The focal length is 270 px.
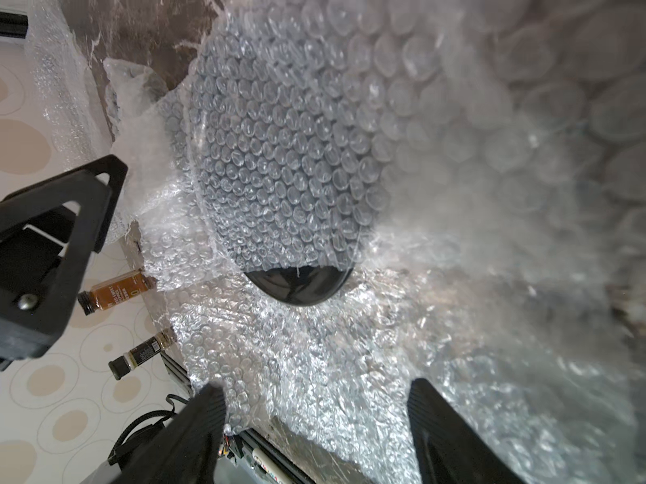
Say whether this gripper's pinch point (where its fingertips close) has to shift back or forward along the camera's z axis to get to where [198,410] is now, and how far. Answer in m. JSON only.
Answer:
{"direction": "back", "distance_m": 0.019}

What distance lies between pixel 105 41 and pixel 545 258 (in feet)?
1.412

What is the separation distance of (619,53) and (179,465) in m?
0.147

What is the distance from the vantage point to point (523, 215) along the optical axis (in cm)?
9.6

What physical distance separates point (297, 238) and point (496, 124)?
0.103m

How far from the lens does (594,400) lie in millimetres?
100

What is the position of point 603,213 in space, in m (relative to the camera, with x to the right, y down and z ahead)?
(0.083, -0.008, 0.083)

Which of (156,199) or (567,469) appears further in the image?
(156,199)

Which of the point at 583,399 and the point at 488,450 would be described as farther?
the point at 583,399

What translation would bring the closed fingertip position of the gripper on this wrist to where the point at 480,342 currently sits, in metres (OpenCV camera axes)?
(0.071, -0.009, 0.025)

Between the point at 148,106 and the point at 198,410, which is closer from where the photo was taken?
the point at 198,410

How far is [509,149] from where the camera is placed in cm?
9.2

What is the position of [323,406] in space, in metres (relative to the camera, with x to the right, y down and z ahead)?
(0.000, 0.129, 0.230)

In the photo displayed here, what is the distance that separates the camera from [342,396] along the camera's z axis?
20.5 cm

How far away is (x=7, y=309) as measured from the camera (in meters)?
0.124

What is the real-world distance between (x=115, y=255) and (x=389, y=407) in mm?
732

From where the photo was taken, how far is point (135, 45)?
0.247m

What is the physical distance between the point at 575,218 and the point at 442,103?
0.055 meters

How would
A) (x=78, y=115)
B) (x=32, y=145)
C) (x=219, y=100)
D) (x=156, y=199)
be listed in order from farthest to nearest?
(x=32, y=145) > (x=78, y=115) > (x=156, y=199) > (x=219, y=100)

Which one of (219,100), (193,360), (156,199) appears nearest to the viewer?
(219,100)

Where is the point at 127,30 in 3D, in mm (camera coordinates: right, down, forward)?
(-184, -185, 247)

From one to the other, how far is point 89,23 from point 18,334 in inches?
13.99

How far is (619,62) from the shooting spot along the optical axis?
0.071 m

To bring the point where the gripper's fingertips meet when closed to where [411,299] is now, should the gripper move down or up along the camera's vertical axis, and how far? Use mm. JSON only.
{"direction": "up", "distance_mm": 23}

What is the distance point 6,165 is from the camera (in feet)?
1.757

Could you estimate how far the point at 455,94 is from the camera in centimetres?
9.7

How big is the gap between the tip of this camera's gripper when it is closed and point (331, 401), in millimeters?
141
